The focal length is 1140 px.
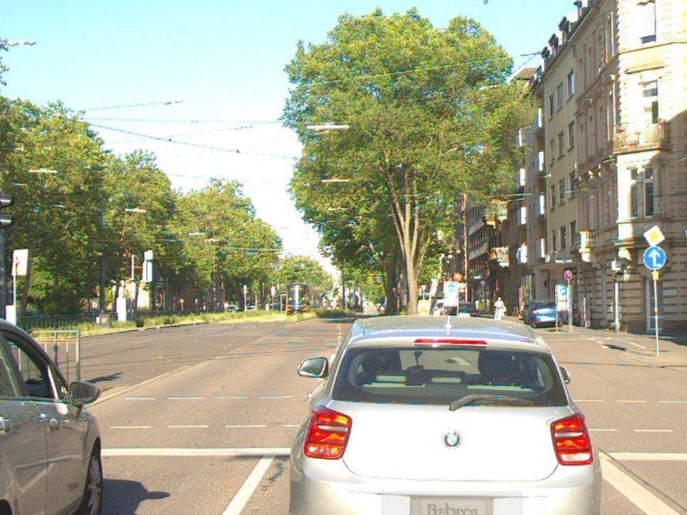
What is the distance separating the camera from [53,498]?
6.29m

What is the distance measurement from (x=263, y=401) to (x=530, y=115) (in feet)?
175

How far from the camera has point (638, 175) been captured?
1958 inches

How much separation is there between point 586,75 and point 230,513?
55331 mm

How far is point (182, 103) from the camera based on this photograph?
24851 millimetres

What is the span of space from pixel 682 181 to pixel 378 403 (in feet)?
151

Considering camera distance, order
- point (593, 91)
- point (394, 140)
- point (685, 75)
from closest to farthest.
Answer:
point (685, 75) → point (593, 91) → point (394, 140)

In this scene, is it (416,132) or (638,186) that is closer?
(638,186)

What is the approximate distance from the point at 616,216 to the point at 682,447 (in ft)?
142

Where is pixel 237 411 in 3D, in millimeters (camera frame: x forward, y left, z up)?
(15352, 1413, -1977)

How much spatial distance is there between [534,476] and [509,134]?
224 ft

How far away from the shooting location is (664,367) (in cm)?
2594

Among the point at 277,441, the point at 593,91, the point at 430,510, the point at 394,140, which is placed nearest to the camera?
the point at 430,510

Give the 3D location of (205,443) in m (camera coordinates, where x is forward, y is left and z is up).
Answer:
(12.13, 1.46, -1.88)

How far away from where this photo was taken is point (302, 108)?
69.3 m

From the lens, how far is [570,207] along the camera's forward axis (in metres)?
66.8

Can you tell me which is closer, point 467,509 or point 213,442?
point 467,509

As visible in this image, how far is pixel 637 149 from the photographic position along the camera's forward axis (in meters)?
49.6

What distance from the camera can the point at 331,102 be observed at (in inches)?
2607

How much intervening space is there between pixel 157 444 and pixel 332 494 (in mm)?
6563

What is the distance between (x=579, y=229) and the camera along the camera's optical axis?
2507 inches

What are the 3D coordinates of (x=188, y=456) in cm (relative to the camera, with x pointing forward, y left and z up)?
(1104, 149, -183)

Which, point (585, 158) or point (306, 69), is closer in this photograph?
point (585, 158)
